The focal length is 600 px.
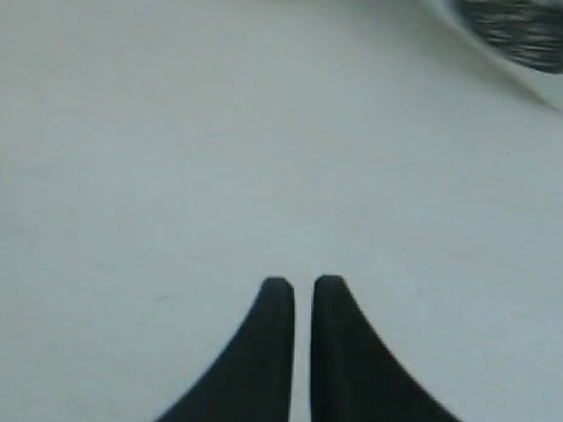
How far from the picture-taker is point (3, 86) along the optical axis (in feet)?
1.011

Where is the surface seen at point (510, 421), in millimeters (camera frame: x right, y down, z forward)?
(101, 92, 270)

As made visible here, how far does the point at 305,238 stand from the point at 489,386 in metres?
0.105

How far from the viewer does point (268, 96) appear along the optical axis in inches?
11.82

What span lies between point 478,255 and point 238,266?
0.371ft

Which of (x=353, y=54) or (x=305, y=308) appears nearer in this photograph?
(x=305, y=308)

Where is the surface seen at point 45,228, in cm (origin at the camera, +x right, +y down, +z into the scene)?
(-11.3, 0.8, 29.6)

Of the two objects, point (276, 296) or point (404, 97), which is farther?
point (404, 97)

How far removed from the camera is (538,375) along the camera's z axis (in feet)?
0.894

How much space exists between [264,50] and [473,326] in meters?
0.169

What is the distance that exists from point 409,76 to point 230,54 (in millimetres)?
92

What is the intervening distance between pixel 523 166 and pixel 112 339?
0.211 meters

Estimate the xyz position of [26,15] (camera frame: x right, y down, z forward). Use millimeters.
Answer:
(-133, -102, 313)

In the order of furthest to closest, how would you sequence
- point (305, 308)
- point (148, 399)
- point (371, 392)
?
point (148, 399) > point (305, 308) > point (371, 392)

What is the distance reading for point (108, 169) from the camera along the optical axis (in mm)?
299

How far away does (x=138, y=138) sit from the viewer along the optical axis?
0.301 metres

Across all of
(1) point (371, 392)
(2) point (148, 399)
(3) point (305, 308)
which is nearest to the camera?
(1) point (371, 392)

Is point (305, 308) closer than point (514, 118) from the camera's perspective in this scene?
Yes

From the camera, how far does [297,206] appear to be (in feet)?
0.955

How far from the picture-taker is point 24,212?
0.978 ft

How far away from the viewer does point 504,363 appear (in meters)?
0.274

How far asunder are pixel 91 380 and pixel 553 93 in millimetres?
252

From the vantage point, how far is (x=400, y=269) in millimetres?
284
